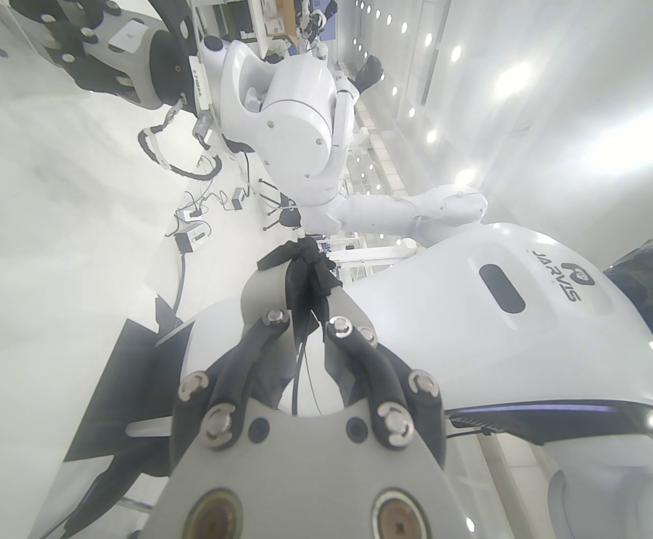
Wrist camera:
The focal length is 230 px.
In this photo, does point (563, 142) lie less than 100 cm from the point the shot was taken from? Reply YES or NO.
NO
